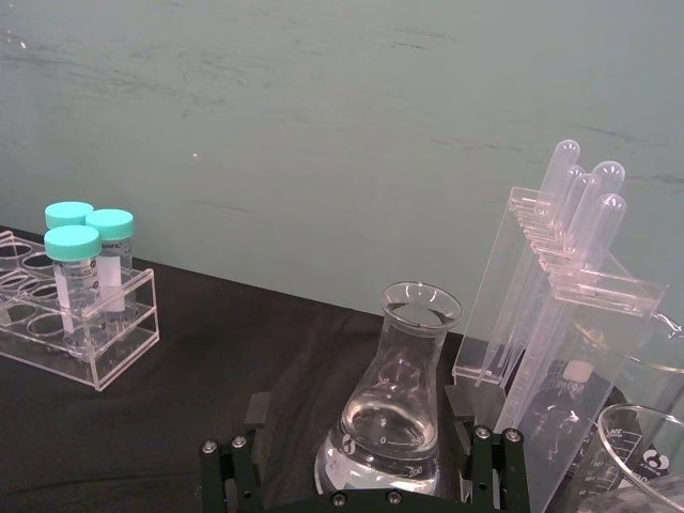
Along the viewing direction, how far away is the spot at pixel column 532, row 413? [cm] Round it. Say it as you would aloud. Twenty-six centimetres.
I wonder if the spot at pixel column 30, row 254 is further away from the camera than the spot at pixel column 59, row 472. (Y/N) Y.
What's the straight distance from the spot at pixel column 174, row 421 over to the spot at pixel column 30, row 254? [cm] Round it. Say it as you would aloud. Twenty-one centimetres.
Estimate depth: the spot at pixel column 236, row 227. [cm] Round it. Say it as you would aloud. Eighty centimetres.
